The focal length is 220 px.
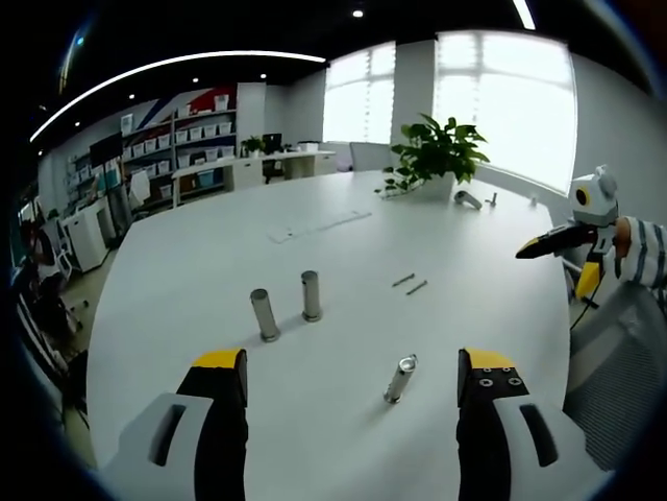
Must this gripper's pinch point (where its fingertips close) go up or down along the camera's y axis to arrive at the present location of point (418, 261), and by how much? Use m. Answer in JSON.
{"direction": "up", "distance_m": 0.047}

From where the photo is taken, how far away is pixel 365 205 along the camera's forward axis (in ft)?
2.285

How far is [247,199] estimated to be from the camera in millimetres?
734

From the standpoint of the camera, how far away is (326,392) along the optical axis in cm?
18.5

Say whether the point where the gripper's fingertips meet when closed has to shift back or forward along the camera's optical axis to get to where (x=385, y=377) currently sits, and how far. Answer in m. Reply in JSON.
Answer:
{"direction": "forward", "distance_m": 0.087}

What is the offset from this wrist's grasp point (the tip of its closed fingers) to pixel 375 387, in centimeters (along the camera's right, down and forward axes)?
(2.3, 7.3, 7.6)

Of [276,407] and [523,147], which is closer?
[276,407]

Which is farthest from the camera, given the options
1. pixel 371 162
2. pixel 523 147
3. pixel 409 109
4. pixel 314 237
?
pixel 409 109

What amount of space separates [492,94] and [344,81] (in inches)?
101.09

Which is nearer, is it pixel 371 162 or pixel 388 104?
pixel 371 162

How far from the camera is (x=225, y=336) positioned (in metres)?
0.230

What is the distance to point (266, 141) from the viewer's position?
9.979 feet

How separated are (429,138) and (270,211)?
2.215 ft

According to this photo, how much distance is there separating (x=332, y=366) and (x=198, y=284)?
0.265 meters

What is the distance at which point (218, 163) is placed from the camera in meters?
2.335

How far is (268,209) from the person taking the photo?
63.8 cm

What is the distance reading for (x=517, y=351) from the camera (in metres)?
0.213

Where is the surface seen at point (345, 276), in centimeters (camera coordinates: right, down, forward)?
(-0.5, 3.3, 35.8)

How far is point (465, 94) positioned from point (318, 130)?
9.648ft

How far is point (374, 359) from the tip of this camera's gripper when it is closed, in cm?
12.2

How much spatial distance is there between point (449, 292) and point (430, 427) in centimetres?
22.2

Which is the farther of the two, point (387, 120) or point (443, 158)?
point (387, 120)

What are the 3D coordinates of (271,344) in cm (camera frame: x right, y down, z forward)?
(-9.0, 10.3, 23.0)

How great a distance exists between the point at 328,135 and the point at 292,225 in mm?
3868

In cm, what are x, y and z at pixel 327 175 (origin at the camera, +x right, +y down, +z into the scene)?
(-11.5, -43.3, 114.5)

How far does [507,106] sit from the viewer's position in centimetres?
147.8

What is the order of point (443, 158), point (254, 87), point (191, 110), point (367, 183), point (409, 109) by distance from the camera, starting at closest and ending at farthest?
point (443, 158)
point (367, 183)
point (409, 109)
point (191, 110)
point (254, 87)
